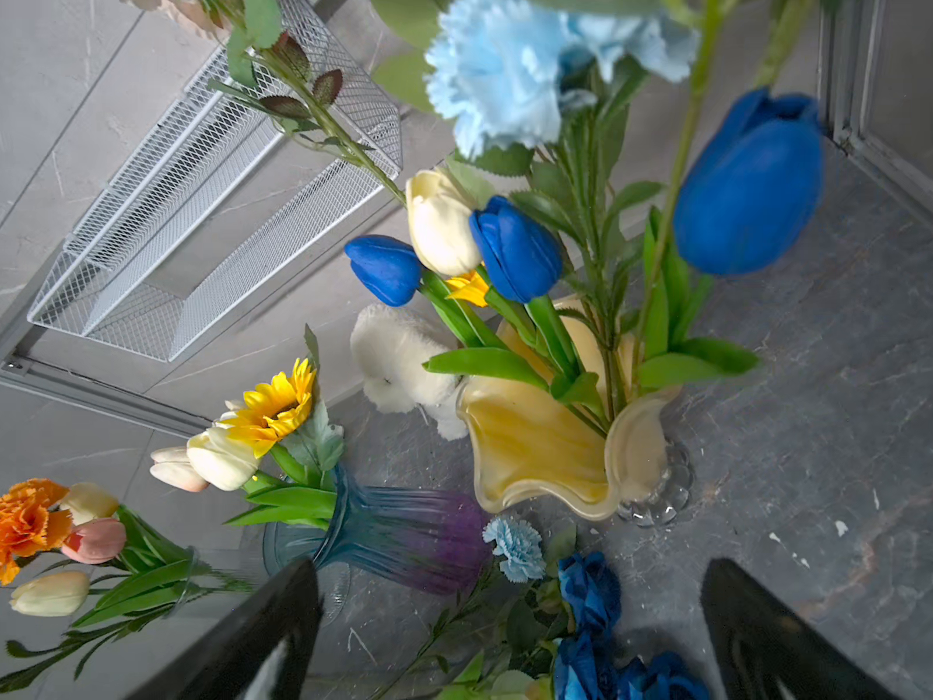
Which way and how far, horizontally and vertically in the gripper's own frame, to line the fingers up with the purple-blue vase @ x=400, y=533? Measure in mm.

The gripper should go 114mm left and 223mm down.

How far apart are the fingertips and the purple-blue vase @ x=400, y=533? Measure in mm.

My estimate: 319mm.

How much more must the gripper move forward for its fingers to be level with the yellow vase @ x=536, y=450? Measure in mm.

I'd say 158mm.

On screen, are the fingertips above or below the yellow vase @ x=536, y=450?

In the image, the fingertips are below the yellow vase @ x=536, y=450.

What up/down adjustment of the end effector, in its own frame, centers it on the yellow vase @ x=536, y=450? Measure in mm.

You'd move 97mm down.

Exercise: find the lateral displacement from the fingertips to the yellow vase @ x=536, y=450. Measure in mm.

11mm right.

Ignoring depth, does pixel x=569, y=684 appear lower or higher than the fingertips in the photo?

In the photo, pixel x=569, y=684 appears lower than the fingertips.

